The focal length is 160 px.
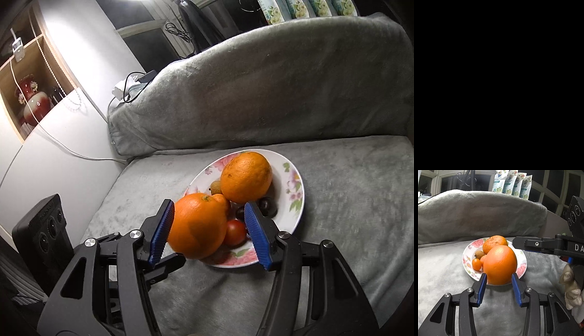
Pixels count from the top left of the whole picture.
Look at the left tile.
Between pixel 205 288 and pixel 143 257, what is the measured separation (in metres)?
0.142

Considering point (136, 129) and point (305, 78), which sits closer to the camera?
point (305, 78)

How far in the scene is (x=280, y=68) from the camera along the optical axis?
0.177m

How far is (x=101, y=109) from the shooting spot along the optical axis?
1.612 ft

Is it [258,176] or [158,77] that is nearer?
[258,176]

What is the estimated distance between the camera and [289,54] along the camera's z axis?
0.155m

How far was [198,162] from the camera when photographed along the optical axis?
351mm

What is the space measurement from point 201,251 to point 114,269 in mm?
248

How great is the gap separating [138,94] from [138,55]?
58.2cm

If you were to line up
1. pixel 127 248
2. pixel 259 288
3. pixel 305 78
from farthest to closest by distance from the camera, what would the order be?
1. pixel 305 78
2. pixel 259 288
3. pixel 127 248

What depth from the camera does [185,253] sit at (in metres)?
0.132

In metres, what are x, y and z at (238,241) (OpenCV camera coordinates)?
(0.036, 0.092, 0.168)

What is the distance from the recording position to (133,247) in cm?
6.5

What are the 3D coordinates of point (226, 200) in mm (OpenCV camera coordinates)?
(25, 50, 204)

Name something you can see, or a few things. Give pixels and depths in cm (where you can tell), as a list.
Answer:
- red vase (34,101)
- plate (297,206): 14.7 cm
- red tomato (234,233): 17.1 cm

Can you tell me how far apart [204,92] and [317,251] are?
0.865 ft

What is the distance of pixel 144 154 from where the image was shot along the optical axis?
1.776 feet

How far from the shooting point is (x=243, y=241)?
17.2cm
